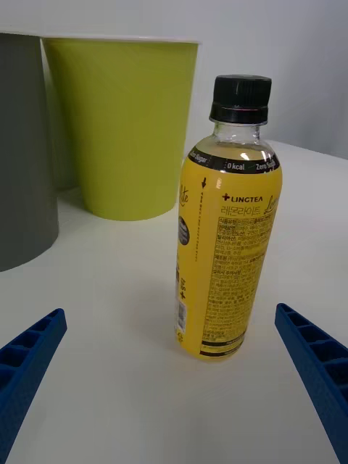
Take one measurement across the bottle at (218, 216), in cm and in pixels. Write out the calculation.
True size ≈ 5.7 cm
Opposite edges: (179, 213), (272, 221)
Size in pixels = √((272 − 179)² + (221 − 213)²) = 93 px
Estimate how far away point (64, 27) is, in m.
0.411
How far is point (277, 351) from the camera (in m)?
0.241
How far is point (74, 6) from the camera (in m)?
0.409
